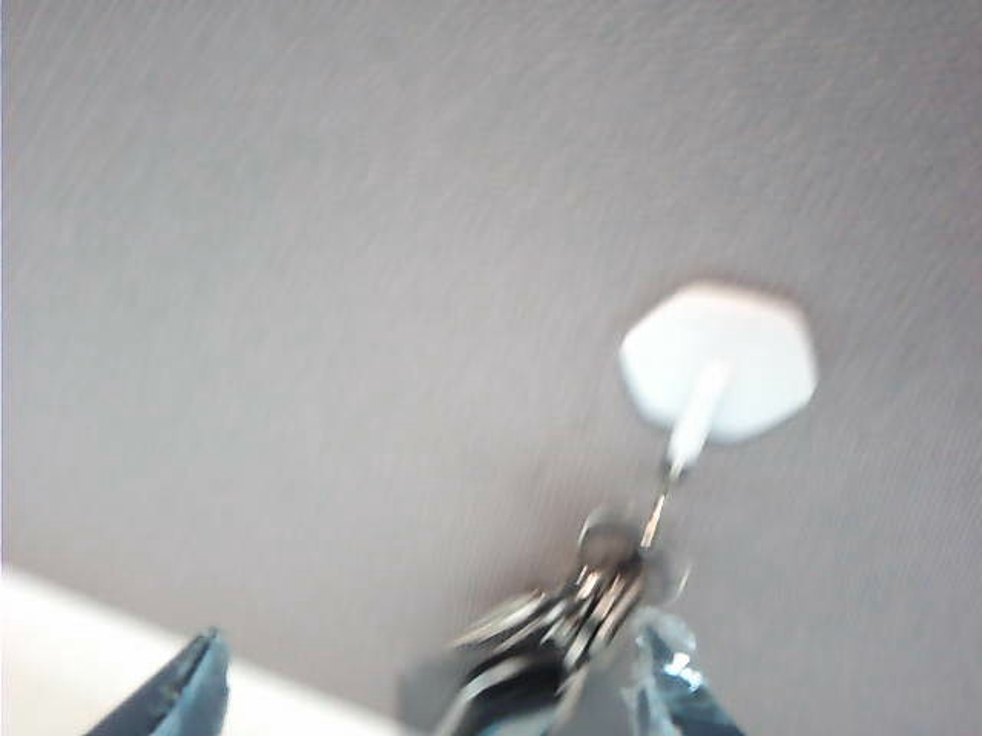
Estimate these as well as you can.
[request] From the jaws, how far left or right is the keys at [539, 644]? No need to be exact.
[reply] 0.02 metres to the right.
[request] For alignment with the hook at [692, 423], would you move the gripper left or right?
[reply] Right.
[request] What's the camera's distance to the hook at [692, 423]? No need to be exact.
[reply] 0.13 metres.
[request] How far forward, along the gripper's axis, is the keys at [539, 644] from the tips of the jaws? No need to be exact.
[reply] 0.05 metres.
